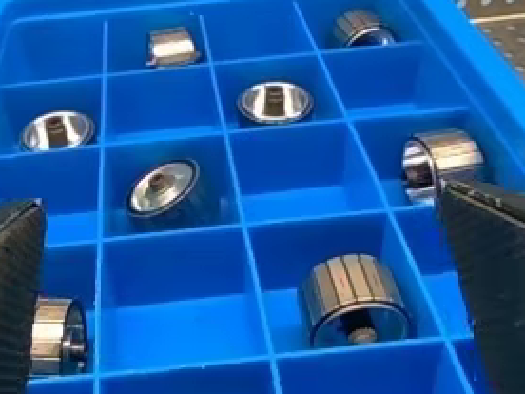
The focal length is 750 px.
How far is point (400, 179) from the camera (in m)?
0.315
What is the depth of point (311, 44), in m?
0.361
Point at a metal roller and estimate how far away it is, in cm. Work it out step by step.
Location: (352, 305)
Opposite edges: (301, 305), (399, 293)
Size in the image = √((399 − 301)² + (305 − 293)²) = 99 px
True size ≈ 3.2 cm
Distance from the camera = focal length × true size / size in the image = 750 × 3.2 / 99 = 24.2 cm
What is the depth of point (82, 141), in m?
0.333
